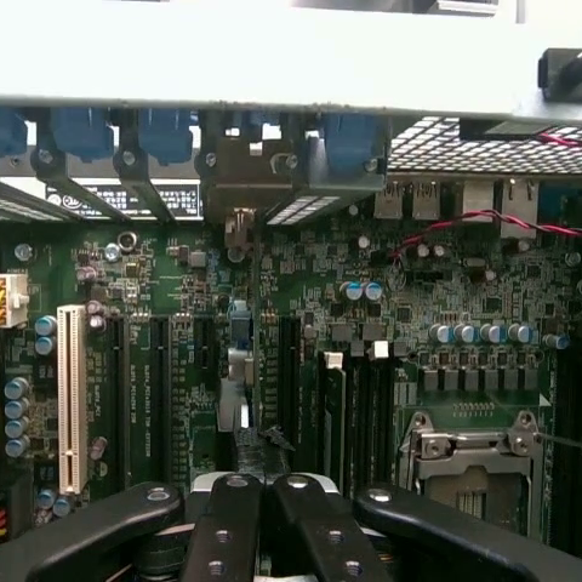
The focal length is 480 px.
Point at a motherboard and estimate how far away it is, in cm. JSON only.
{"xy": [381, 346], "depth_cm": 21.8}
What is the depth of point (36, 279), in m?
0.224
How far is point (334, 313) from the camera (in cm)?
23.3
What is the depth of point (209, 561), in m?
0.072
